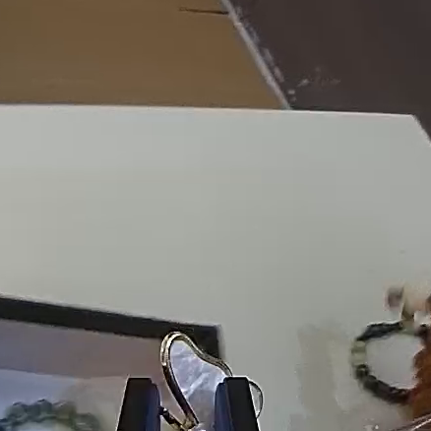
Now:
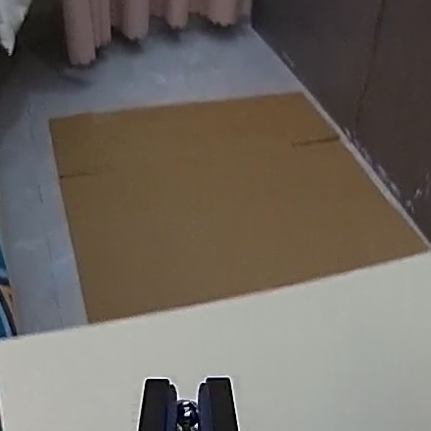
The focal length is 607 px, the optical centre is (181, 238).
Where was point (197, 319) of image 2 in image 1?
[91, 122]
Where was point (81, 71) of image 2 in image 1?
out of view
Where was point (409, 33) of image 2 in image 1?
out of view
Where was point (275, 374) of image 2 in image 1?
[181, 203]
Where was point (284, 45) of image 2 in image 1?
out of view
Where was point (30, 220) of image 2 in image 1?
out of view
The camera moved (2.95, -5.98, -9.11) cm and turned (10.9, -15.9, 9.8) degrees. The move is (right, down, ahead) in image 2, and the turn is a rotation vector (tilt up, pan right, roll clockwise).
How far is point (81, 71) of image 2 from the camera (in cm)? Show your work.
Same point in image 1: out of view, so can't triangulate
Depth by eye ≈ 164.4 cm
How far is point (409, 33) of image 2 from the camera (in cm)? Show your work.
Same point in image 1: out of view, so can't triangulate
Depth by eye ≈ 112.3 cm
